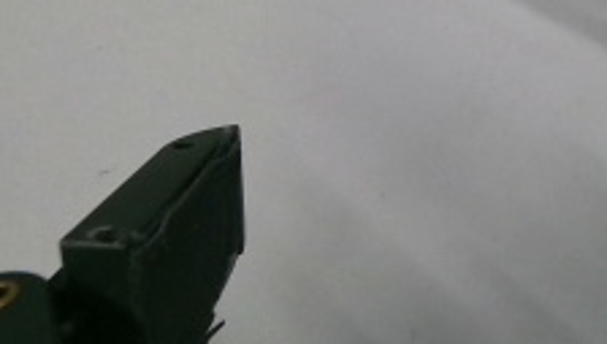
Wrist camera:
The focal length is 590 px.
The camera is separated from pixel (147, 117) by 173 mm.
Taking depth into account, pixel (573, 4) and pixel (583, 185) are 66 mm apart.
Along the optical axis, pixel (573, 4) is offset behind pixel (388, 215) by 26 mm.
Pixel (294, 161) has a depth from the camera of 156 mm.
